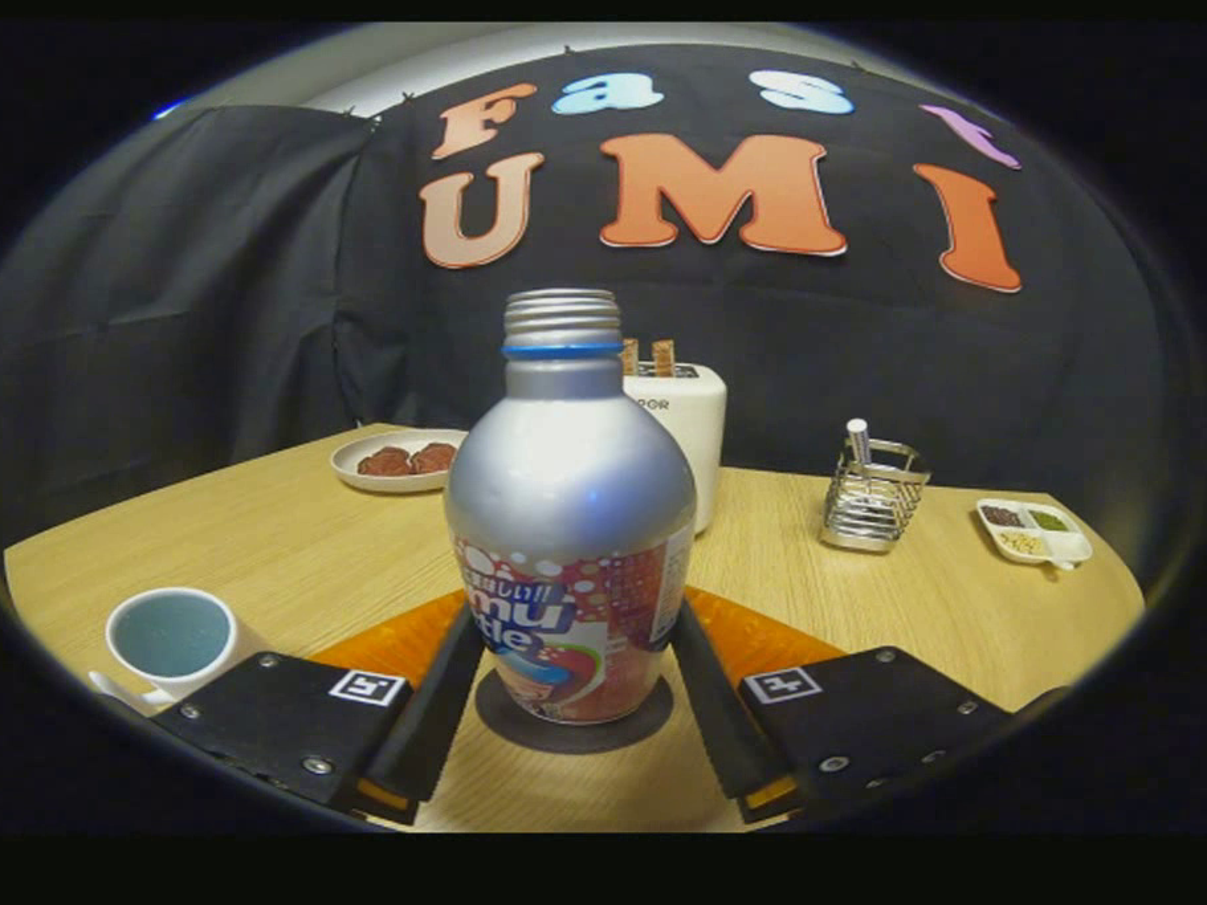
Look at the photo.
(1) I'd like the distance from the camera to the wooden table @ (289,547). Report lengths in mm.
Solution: Estimated at 332 millimeters.
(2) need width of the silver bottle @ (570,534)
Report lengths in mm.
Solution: About 62 millimeters, judging by the image.
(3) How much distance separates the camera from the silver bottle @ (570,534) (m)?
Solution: Looks like 0.091 meters.
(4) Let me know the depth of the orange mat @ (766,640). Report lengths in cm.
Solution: I'd say 10.0 centimeters.
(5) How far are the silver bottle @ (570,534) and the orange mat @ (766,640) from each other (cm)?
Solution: Best guess: 6.8 centimeters.
